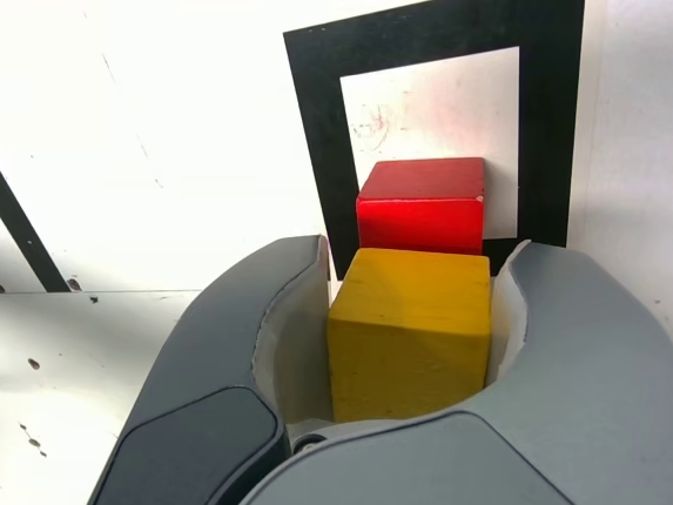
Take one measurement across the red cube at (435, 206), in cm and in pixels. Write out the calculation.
Real size ≈ 3.9 cm
Opposite edges: (356, 206), (483, 206)
Size in pixels = 483 − 356 = 127 px
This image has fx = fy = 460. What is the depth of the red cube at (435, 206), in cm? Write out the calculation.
Distance = focal length × real size / size in pixels = 460 × 3.9 / 127 = 14.1 cm
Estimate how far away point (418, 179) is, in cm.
15.7
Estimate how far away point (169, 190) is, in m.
0.215
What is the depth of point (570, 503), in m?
0.051
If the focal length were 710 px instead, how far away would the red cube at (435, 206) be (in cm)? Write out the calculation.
Distance = focal length × real size / size in pixels = 710 × 3.9 / 127 = 21.8 cm
